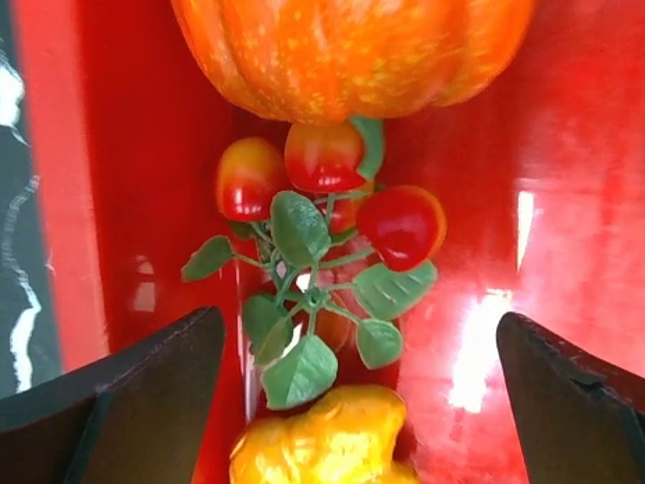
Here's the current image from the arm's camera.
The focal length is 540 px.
Is the arm lined up on the orange pumpkin at 353,4, give or take 0.04 meters? Answer yes or no. Answer: No.
Which way should I jog the tool to line it up with the yellow ginger root at 324,479, left or right? Answer: Left.
Distance from the jaw tips to the orange pumpkin at 353,4 along the approach axis? Answer: 0.014 meters.
